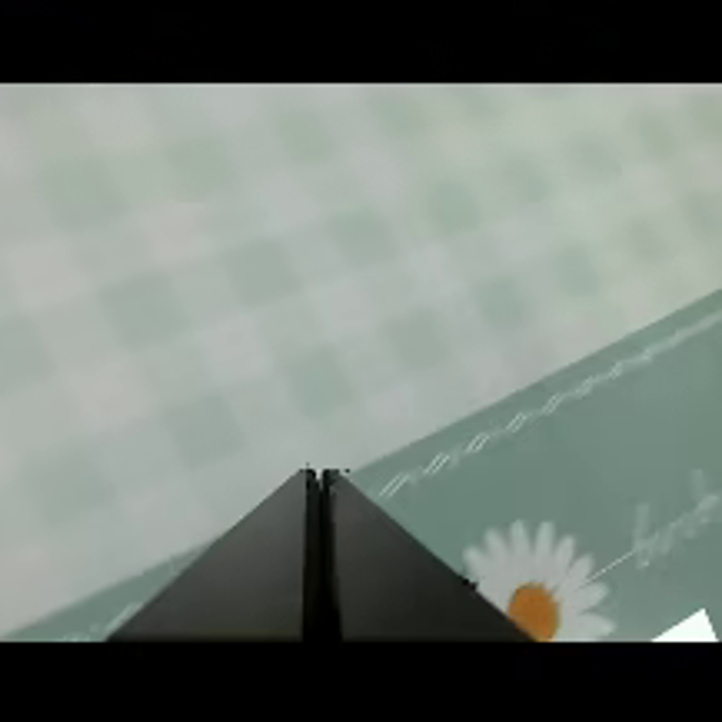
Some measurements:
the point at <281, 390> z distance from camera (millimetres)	478
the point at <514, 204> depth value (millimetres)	612
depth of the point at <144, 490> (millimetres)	425
